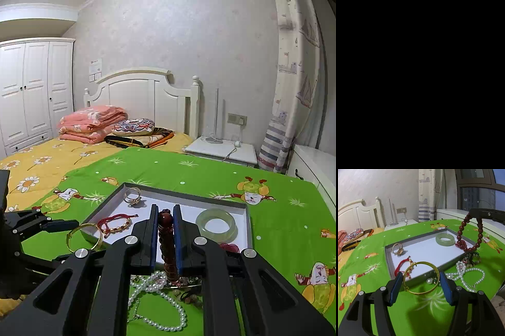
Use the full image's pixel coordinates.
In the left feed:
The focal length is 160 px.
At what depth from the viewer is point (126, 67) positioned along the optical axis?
1482 mm

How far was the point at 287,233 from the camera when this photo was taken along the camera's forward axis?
0.805ft

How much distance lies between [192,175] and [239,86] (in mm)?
1100

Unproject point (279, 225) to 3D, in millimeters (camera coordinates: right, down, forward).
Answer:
(245, 124, 271)

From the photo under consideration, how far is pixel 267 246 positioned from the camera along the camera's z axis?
0.23m

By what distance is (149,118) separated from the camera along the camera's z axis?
1.58m

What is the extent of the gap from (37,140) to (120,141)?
1.50 m

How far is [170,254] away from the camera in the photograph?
0.346 ft

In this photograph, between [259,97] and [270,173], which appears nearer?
[270,173]

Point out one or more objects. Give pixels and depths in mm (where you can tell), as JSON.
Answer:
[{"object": "grey-rimmed white tray", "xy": [185, 198], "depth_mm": 341}, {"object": "gold bangle", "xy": [84, 237]}, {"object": "pearl necklace", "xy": [158, 303]}, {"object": "white nightstand", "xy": [223, 151], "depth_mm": 1104}, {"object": "dark red bead bracelet", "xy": [168, 248]}, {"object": "red cord bracelet", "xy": [115, 222]}]

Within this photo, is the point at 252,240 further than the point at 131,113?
No

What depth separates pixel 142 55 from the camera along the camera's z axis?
1.34 m

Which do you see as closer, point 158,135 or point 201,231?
point 201,231

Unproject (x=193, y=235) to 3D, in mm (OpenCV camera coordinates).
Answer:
(14, 37, 82)

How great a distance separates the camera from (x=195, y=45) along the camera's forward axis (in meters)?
1.11

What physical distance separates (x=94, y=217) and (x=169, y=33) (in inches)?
65.08

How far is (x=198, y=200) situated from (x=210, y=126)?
1193 mm

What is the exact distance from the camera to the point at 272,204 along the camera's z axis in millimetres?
335
